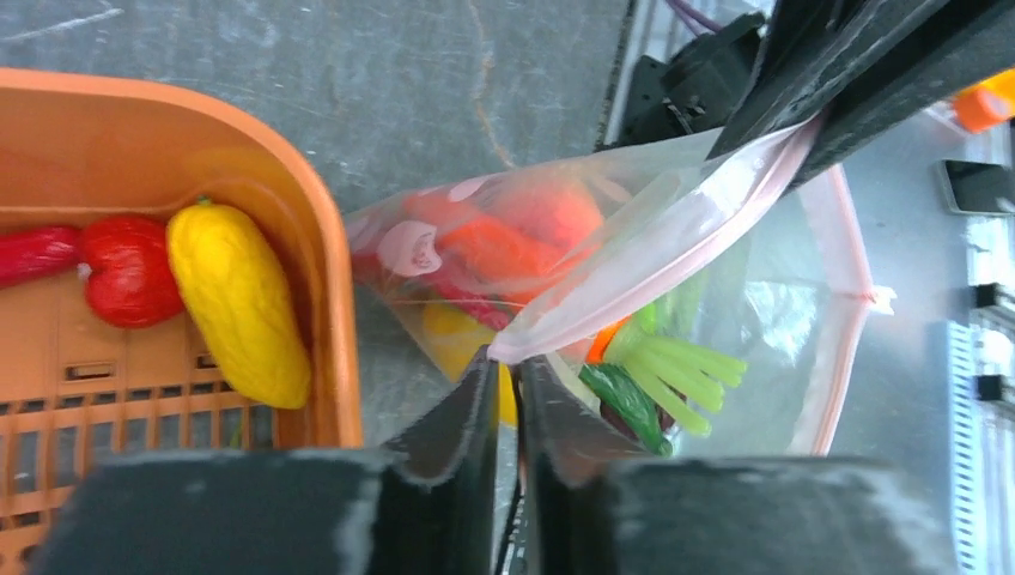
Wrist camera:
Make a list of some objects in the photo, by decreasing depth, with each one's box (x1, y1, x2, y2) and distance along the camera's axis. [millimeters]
1. orange plastic basket: [0, 68, 361, 575]; 286 mm
2. red toy pepper: [0, 226, 80, 288]; 264 mm
3. yellow toy vegetable: [168, 199, 311, 408]; 258 mm
4. red toy tomato: [80, 216, 184, 328]; 256 mm

